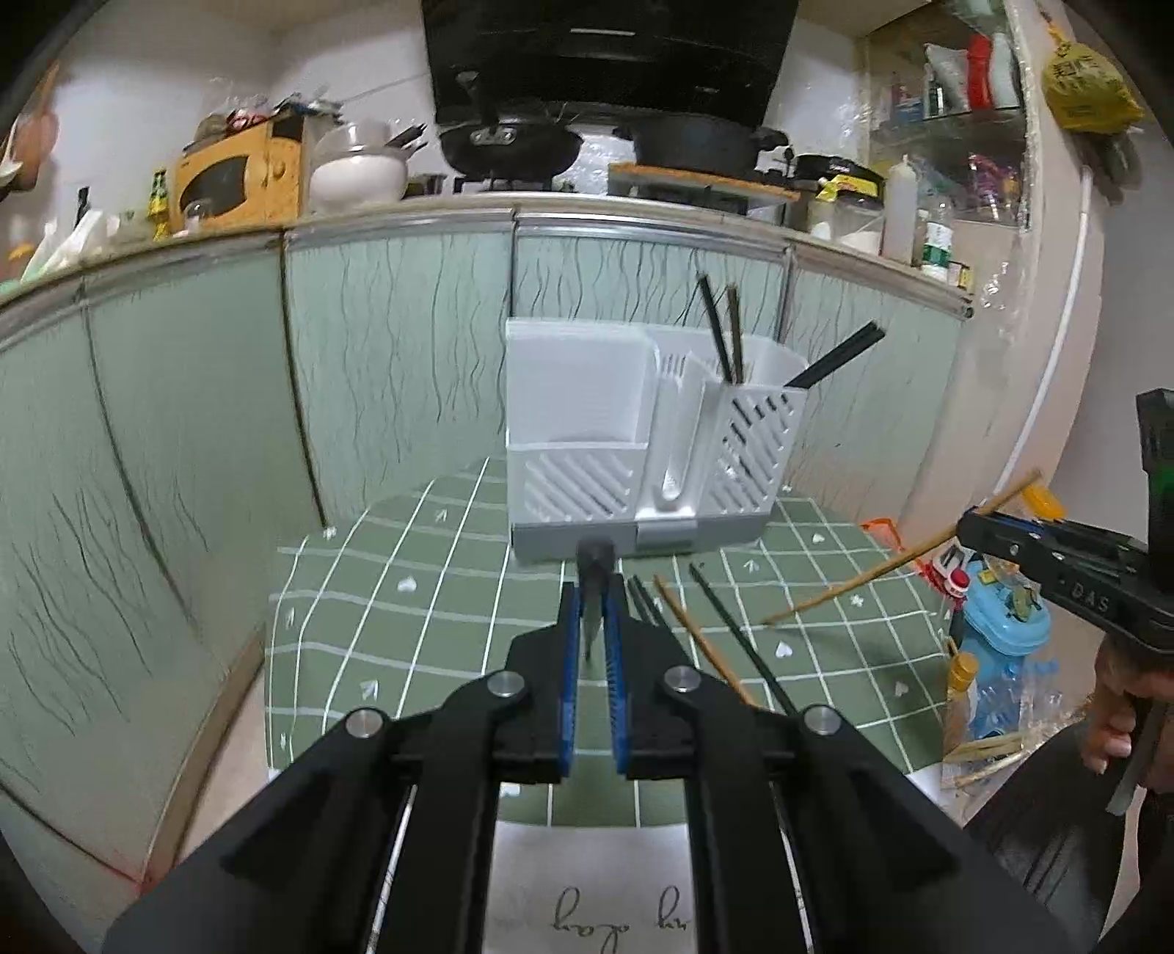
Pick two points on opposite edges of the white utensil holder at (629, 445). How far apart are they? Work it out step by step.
True size ≈ 19.3 cm
Edge pixels: (656, 326), (656, 552)
Size in the image = 552 − 326 = 226 px
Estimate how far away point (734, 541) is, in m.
0.403
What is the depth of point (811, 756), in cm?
5.7
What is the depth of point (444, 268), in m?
0.647
